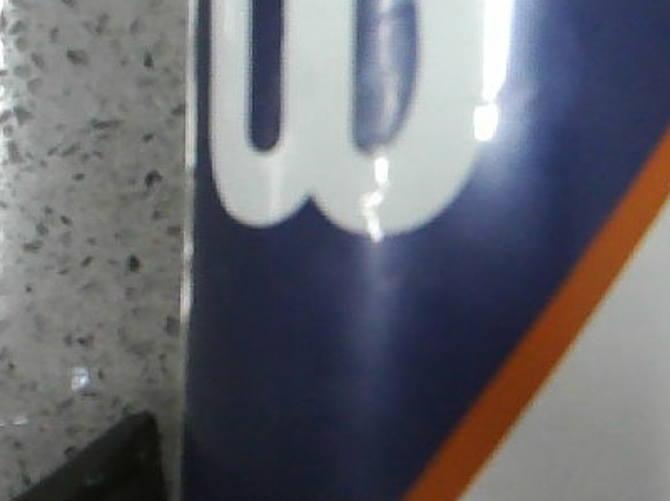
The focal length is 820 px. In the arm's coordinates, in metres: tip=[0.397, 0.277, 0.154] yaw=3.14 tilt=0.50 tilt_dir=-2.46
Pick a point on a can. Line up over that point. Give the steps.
Can: at (492, 82)
Where the gripper would land: (450, 465)
Gap right in the picture: about -0.013 m, after correcting for the viewing angle (in raw pixels, the point is right of the landing spot)
Gap up in the picture: about 0.047 m
Picture right, in the arm's axes = (cos(yaw), sin(yaw)) = (cos(3.14), sin(3.14)) = (-1.000, 0.002)
Picture up, in the arm's axes = (-sin(yaw), cos(yaw)) = (-0.002, -1.000)
Move = gap right * picture right + gap up * picture up = -0.013 * (-1.000, 0.002) + 0.047 * (-0.002, -1.000) = (0.013, -0.047) m
Goal = tip + move = (0.397, 0.277) + (0.013, -0.047) = (0.410, 0.230) m
Length of the move = sqrt(0.013^2 + (-0.047)^2) = 0.049 m
Lined up to begin with (within 0.02 m)? 0.049 >= 0.02, so no
